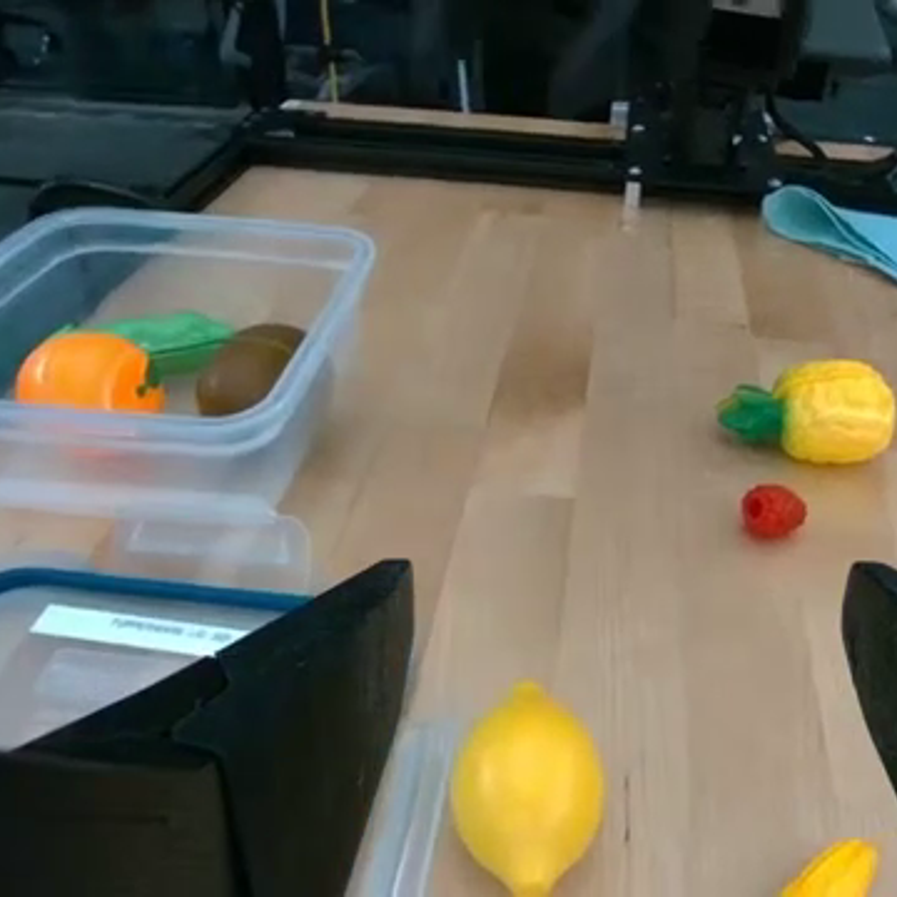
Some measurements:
- Putting the tupperware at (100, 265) into the spot the kiwi currently occupies means moving it which way in the image, right or left?
- Right
- If the robot clears objects from right to left in the image, which does it pick first, the lemon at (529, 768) or the tupperware?
- The lemon
- If you tore the picture into two strips with a vertical tear separating the lemon from the kiwi, which strip would the lemon be on, the left or right strip?
- Right
- If a loop walks image rows from top to bottom, which of the lemon or the kiwi does it hit last?
- The lemon
- Dragging both straight at the camera, does the tupperware reach it before the lemon?
- No
- If a sonar at the camera pinged, whose echo would come back last, the kiwi or the lemon?
- The kiwi
